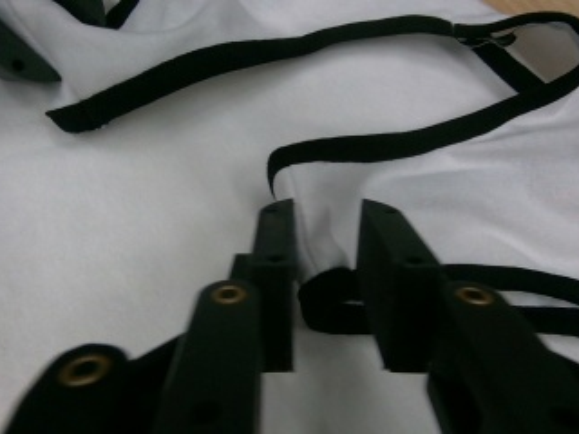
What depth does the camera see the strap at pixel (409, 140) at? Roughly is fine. Approx. 5 in
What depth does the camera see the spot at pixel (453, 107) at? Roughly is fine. Approx. 6 in
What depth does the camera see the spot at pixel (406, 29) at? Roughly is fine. Approx. 7 in
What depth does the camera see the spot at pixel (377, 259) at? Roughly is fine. Approx. 3 in
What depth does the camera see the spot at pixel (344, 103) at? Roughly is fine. Approx. 6 in
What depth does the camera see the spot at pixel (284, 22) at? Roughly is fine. Approx. 6 in
